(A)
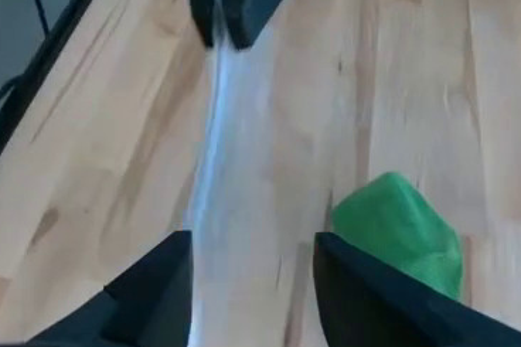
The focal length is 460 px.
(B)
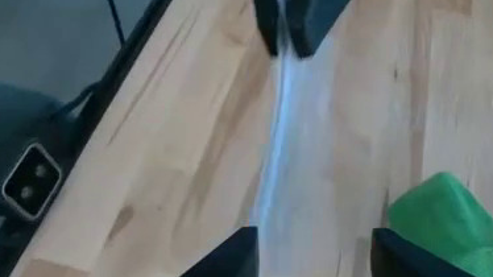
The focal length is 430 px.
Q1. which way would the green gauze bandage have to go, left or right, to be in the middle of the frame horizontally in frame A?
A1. left

